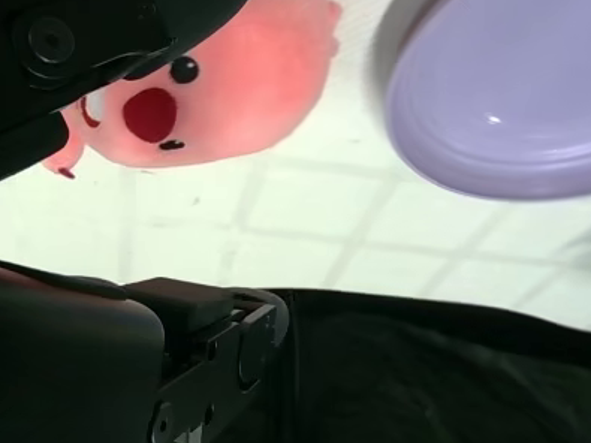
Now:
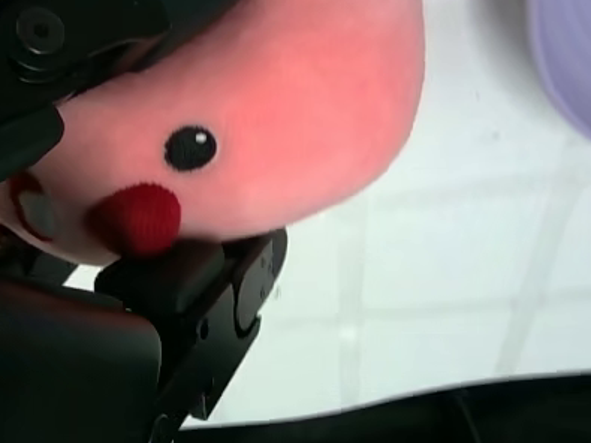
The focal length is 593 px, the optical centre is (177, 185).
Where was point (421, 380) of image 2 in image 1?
[272, 279]
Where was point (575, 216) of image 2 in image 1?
[392, 198]
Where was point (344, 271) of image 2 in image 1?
[244, 198]
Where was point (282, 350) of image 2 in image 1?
[186, 240]
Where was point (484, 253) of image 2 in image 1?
[333, 207]
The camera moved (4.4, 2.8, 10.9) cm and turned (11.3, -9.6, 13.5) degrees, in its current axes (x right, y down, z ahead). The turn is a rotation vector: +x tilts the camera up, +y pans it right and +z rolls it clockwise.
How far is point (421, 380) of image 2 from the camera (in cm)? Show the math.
In image 1: (272, 279)
Lens distortion: small
Without the rotation = (272, 279) rotated by (-11.3, 9.6, -13.5) degrees = (421, 371)
Parallax in y = 371 - 380 = -9 px, too small to triangulate
Depth by eye ≈ 33.7 cm
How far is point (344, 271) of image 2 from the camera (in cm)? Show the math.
In image 1: (244, 198)
Lens distortion: small
Without the rotation = (244, 198) rotated by (-11.3, 9.6, -13.5) degrees = (365, 289)
Parallax in x = 365 - 344 = 21 px
Pixels from centre = 365 - 177 = 188 px
Depth = (focal length · move right - pixels from centre · move ahead) / parallax = (593 · 4.4 - 188 · 10.9) / 21 = (2609.2 - 2049.2) / 21 = 560 / 21 = 26.7 cm
